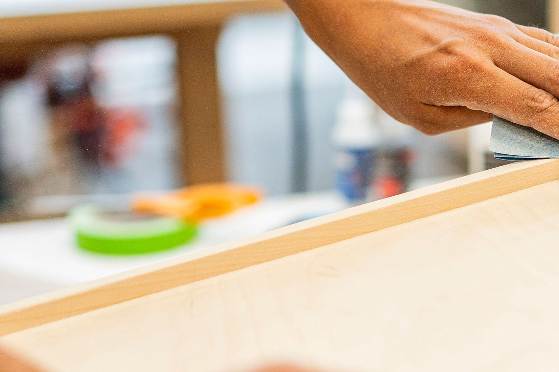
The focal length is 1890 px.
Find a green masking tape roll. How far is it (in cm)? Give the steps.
Location: (128, 232)
Opposite edges: (72, 227), (194, 235)
Size in pixels = √((194 - 72)² + (235 - 227)²) = 122 px
Actual size ≈ 10.8 cm
Depth = focal length × actual size / size in pixels = 1890 × 10.8 / 122 = 167.3 cm
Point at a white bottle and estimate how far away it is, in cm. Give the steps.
Location: (355, 145)
Opposite edges: (354, 201), (356, 91)
Size in pixels = √((356 - 354)² + (201 - 91)²) = 110 px
Actual size ≈ 10.5 cm
Depth = focal length × actual size / size in pixels = 1890 × 10.5 / 110 = 180.4 cm
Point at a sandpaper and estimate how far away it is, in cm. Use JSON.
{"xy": [546, 145], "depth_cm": 116.6}
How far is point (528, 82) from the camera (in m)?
1.17
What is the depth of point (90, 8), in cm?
201.7
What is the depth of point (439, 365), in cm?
96.1
